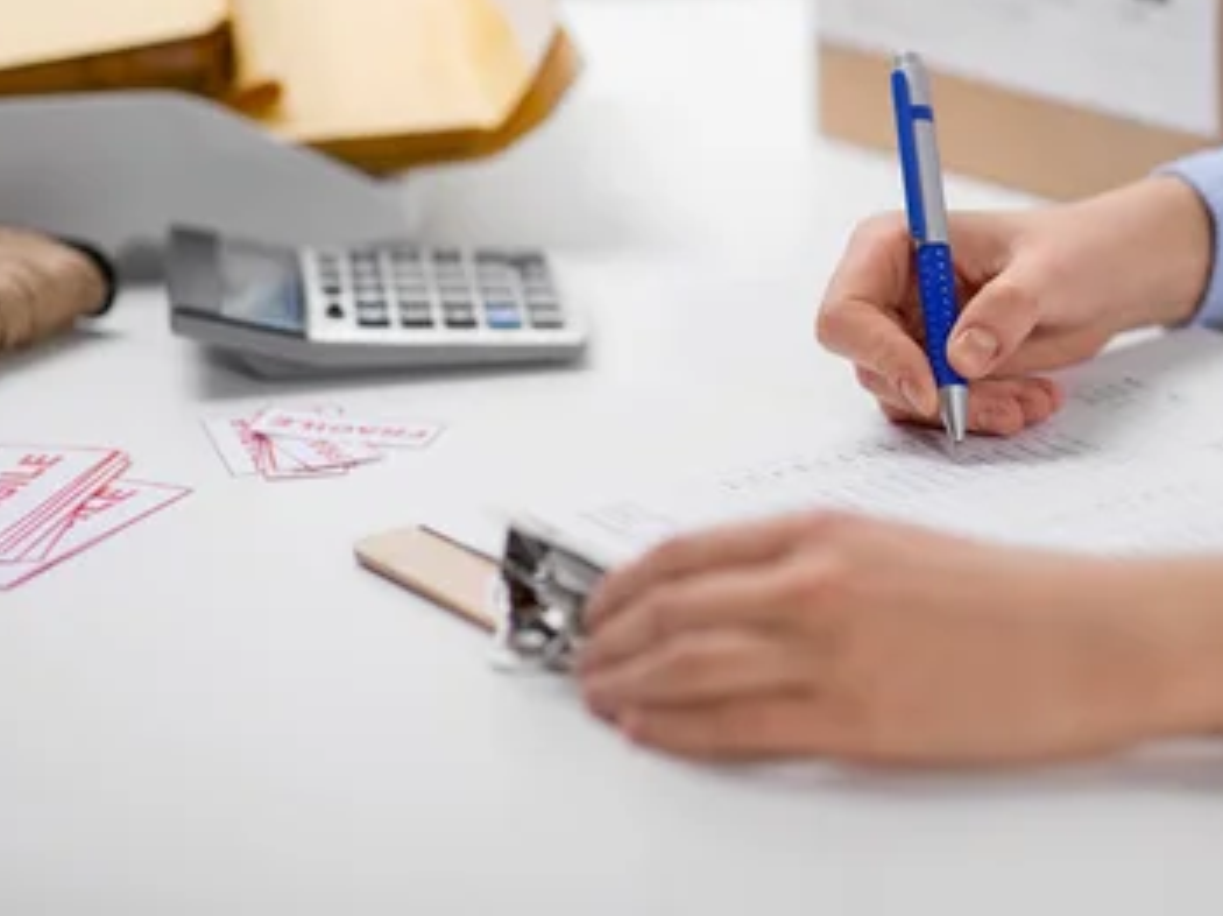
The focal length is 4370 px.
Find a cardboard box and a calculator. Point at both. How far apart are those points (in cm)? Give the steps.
Cardboard box: at (1140, 5), depth ≈ 126.5 cm
Calculator: at (368, 305), depth ≈ 116.5 cm
Difference across the image ≈ 22.9 cm
Depth difference = 126.5 - 116.5 = 10.0 cm
Total distance = √(difference across the image² + depth difference²) = √(22.9² + 10.0²) = 25.0 cm
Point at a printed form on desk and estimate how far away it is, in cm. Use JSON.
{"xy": [1144, 466], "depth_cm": 106.0}
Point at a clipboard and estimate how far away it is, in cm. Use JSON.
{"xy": [567, 571], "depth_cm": 98.3}
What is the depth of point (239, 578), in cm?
102.4
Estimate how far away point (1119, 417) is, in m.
1.10
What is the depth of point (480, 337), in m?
1.15
